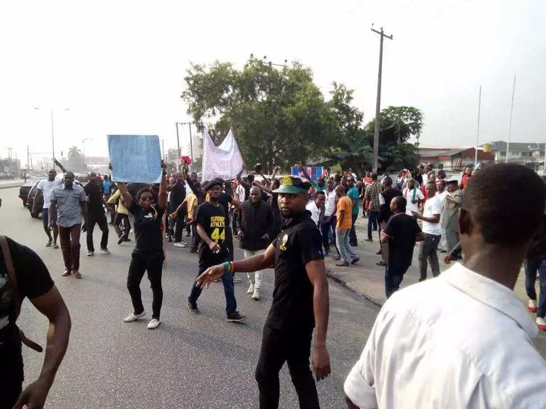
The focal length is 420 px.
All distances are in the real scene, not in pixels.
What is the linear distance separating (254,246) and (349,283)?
2.02 meters

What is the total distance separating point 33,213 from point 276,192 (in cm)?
1424

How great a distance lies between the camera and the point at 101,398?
345 centimetres

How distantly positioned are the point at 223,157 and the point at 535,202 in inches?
356

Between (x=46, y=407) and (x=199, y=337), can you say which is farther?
(x=199, y=337)

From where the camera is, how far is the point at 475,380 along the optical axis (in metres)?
0.90

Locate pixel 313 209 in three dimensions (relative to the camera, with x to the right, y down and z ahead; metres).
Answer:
(0.84, 0.10, 8.59)

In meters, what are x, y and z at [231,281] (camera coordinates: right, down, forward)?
(-0.53, 0.99, 5.32)

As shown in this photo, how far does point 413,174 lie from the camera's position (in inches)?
738

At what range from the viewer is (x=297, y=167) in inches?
657

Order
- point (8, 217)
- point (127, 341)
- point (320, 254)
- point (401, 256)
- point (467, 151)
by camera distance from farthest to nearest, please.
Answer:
point (467, 151) > point (8, 217) > point (401, 256) > point (127, 341) > point (320, 254)

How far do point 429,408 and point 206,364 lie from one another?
135 inches

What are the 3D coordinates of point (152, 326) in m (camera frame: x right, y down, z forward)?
(-1.46, 1.49, 5.04)

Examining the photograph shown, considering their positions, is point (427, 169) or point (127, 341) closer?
point (127, 341)

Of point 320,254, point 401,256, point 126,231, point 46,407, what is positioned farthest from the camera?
point 126,231

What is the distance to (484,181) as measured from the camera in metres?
1.12

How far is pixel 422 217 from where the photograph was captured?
643 centimetres

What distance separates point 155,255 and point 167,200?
7.13 metres

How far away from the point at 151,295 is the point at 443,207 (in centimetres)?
560

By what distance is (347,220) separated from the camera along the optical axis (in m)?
8.34

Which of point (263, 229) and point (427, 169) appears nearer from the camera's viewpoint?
point (263, 229)

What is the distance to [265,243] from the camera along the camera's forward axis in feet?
21.0

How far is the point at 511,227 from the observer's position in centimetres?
107
